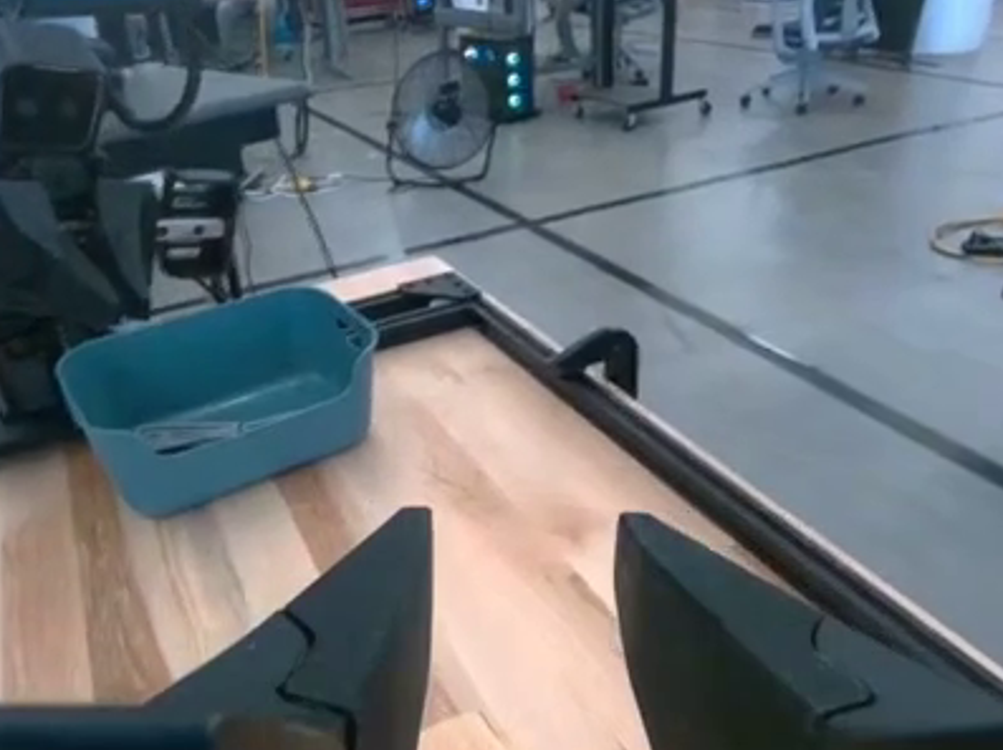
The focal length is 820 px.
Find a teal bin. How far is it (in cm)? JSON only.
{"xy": [221, 397], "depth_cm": 64.8}
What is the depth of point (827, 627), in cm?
7.3
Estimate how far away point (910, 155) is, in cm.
404.2
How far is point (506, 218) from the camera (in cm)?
371.4
